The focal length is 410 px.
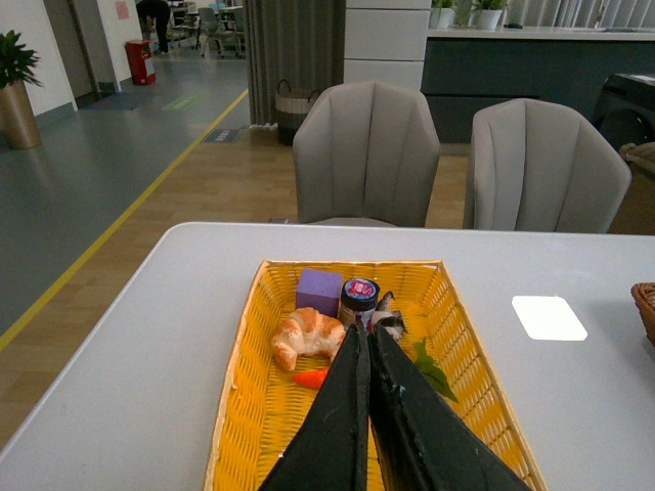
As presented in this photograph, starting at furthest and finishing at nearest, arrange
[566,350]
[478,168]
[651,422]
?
[478,168] → [566,350] → [651,422]

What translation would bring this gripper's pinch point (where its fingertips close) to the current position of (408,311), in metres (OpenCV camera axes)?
(0.111, 0.068, 0.499)

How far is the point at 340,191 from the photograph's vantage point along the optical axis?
1.360 m

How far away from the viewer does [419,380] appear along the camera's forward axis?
0.254 feet

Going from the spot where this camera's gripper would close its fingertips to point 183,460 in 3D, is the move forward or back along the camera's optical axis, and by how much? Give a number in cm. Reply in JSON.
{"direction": "forward", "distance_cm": 31.2}

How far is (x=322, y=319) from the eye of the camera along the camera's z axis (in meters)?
0.519

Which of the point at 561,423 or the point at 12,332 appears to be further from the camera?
the point at 12,332

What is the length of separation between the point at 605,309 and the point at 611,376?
0.153 meters

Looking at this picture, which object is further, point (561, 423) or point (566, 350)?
point (566, 350)

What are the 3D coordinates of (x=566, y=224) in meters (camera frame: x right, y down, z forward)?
(0.708, -0.077, 1.199)

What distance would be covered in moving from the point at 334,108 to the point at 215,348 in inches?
35.06

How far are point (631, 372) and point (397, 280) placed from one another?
1.070 ft

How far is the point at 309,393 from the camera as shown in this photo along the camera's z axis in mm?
473

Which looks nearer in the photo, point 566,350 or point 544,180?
point 566,350

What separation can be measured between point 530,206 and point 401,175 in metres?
0.384

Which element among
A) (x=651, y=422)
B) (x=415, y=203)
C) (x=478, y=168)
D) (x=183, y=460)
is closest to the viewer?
(x=183, y=460)

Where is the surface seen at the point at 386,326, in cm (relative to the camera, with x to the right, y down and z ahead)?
(7.7, 9.9, 52.9)

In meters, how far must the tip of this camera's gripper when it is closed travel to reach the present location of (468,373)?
0.410

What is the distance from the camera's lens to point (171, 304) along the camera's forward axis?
63.4 cm

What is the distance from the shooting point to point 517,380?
51.1cm

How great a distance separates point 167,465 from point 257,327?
17.6cm

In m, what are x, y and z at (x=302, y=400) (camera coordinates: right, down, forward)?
(-0.028, 0.171, 0.464)

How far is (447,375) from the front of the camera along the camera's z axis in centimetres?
49.4

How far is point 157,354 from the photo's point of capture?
1.784ft

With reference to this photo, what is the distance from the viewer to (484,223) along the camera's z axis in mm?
1108

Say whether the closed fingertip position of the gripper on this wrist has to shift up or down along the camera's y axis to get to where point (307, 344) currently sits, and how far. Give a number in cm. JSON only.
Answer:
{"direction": "down", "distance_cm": 9.4}

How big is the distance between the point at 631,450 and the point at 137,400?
0.556 meters
